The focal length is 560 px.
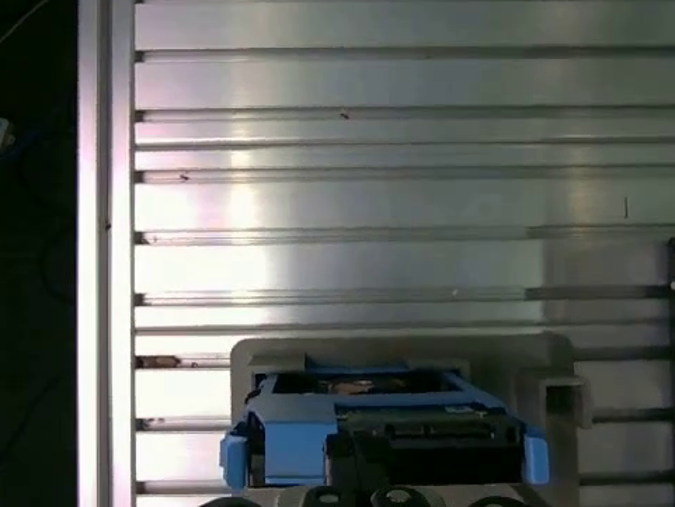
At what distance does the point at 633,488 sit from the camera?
36.1cm

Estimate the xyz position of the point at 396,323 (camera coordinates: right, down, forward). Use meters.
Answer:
(0.038, 0.045, 0.360)

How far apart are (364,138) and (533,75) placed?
0.394ft

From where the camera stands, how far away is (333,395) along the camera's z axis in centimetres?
24.8

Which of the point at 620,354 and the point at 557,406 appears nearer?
the point at 557,406

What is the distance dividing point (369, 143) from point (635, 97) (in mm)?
178

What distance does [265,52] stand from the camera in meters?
0.365

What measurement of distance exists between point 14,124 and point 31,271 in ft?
1.058

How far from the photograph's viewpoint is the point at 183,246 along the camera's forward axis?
35.7 cm

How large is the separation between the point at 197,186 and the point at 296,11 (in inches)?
5.23

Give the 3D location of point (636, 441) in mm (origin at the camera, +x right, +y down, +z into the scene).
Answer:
(192, 121, 362)

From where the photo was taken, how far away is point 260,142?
0.364 m

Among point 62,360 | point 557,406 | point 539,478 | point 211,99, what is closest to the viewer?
point 539,478

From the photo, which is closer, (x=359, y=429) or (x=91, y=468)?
(x=359, y=429)

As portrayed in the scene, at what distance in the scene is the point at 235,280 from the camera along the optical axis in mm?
358

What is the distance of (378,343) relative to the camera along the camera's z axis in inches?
14.02

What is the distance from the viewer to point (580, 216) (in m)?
0.366

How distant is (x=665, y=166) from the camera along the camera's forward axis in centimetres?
36.9

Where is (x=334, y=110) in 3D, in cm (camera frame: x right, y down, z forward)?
(-0.2, -9.4, 36.5)

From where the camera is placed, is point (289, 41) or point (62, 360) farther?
point (62, 360)

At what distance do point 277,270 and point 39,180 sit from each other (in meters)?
1.022

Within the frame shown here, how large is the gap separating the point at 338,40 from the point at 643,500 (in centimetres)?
35.7

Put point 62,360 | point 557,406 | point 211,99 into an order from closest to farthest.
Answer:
point 557,406 → point 211,99 → point 62,360
